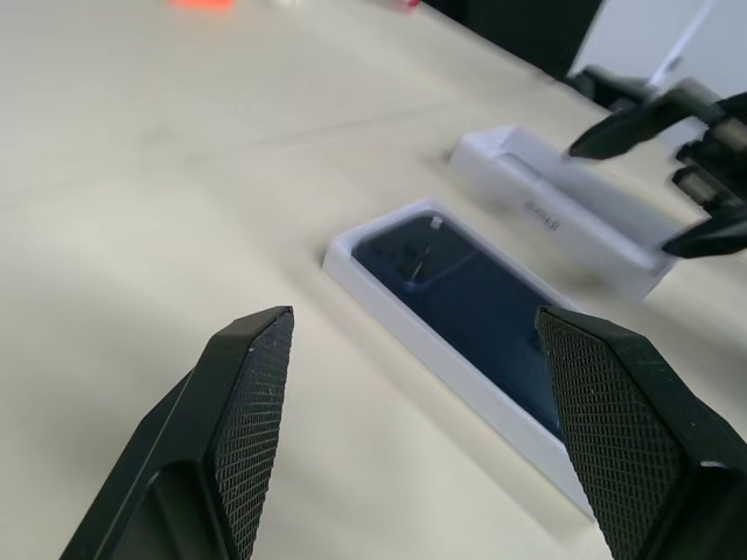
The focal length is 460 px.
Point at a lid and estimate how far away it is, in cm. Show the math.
Location: (559, 215)
Edge pixels: (458, 141), (670, 269)
Apparent size = √((670 − 458)² + (269 − 141)²) = 248 px
True size ≈ 17.4 cm
Depth = focal length × true size / apparent size = 460 × 17.4 / 248 = 32.3 cm
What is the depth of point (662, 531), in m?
0.061
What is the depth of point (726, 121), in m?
0.254
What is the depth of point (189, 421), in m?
0.062
